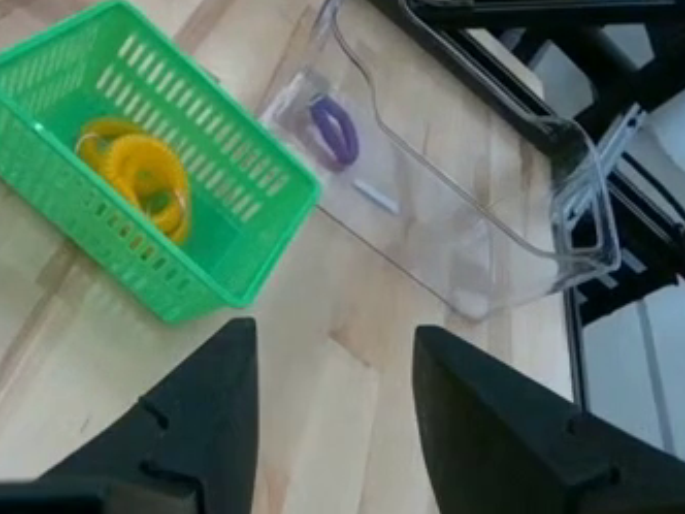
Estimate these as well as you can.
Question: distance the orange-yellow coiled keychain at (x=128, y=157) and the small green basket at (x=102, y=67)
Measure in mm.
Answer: 67 mm.

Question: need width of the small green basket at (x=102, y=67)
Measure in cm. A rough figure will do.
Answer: 16 cm.

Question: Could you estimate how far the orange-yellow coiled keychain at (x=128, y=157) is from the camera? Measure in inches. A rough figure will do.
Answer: 14 in.

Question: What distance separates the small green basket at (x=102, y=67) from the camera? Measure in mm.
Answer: 382 mm.

